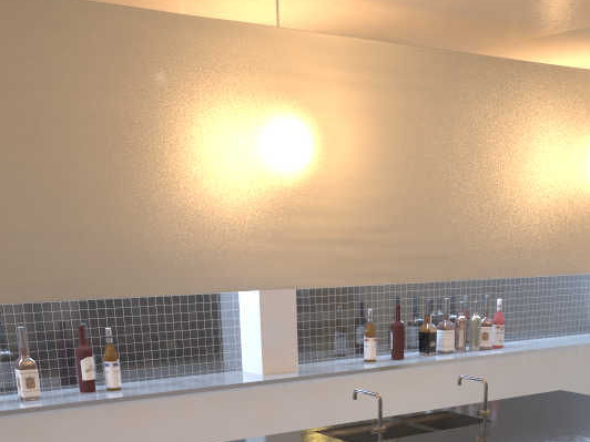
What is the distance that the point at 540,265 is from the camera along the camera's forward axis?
2065 millimetres

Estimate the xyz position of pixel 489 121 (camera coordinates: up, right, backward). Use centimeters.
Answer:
(19, 39, -197)

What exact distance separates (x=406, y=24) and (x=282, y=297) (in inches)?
43.0

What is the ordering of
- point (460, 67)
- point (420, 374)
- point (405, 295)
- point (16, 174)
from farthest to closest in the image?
point (405, 295) > point (420, 374) > point (460, 67) > point (16, 174)

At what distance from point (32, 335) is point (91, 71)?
1.27 meters

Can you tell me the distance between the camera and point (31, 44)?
149cm

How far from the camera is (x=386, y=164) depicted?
1.83 meters

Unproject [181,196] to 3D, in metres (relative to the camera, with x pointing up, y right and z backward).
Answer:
(0.03, -0.18, -1.61)

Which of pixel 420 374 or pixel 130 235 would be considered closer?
pixel 130 235

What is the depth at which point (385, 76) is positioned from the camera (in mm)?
1834

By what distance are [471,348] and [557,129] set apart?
1430mm

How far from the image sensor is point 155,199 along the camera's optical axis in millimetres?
1581

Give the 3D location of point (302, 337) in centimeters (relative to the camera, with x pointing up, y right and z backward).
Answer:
(-37, 2, -309)

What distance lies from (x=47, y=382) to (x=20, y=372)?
0.54 feet

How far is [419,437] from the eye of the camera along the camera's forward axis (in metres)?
2.17

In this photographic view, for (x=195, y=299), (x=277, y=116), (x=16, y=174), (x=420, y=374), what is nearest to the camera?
(x=16, y=174)

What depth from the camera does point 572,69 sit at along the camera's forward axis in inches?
82.6

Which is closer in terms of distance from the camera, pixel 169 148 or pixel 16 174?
pixel 16 174

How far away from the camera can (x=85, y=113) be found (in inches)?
60.0

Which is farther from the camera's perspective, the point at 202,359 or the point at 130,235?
the point at 202,359

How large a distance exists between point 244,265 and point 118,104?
31 centimetres

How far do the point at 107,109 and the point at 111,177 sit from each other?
0.10 metres

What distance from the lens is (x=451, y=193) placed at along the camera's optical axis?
1923mm
